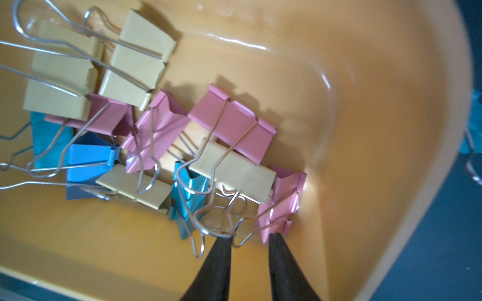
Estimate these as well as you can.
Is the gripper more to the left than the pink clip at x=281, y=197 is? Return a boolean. True
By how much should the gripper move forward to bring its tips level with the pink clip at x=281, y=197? 0.028 m in the pointing direction.
